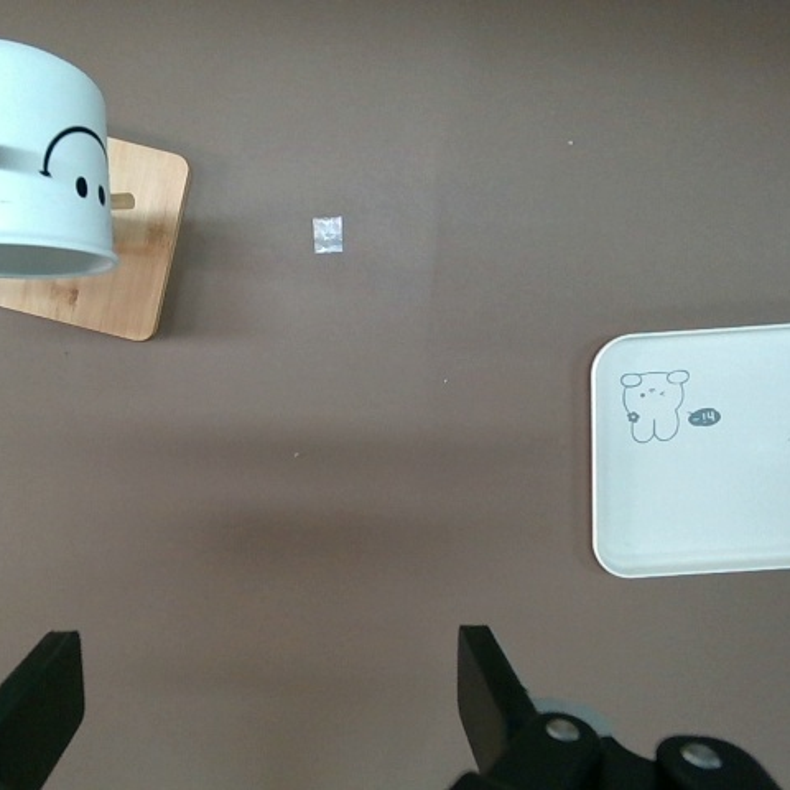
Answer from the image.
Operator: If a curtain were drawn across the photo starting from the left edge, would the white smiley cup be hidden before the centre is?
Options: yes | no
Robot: yes
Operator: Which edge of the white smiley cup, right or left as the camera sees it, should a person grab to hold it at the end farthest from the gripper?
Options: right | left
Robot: left
